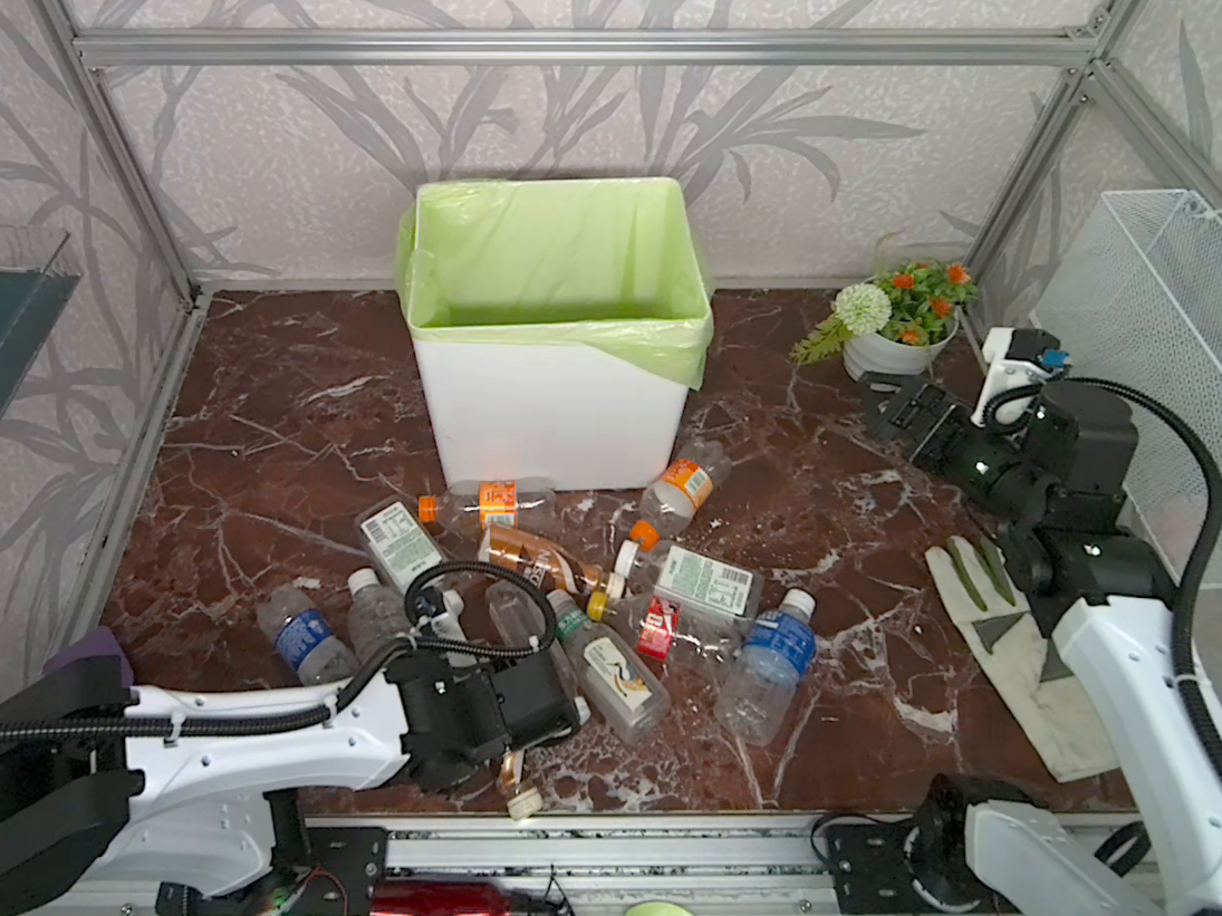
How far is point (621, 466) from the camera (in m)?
0.99
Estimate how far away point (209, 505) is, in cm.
100.2
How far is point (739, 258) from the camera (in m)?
1.26
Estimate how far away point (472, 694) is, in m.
0.63
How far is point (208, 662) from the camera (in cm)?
88.2
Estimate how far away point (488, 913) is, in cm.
70.1
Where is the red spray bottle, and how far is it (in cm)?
(419, 912), 68.5 cm
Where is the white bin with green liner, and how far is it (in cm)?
(561, 328), 76.6 cm
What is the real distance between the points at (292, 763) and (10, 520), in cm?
57.4
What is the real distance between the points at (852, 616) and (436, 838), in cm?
49.6
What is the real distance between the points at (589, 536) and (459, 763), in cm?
42.6
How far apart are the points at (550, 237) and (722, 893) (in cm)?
67.6
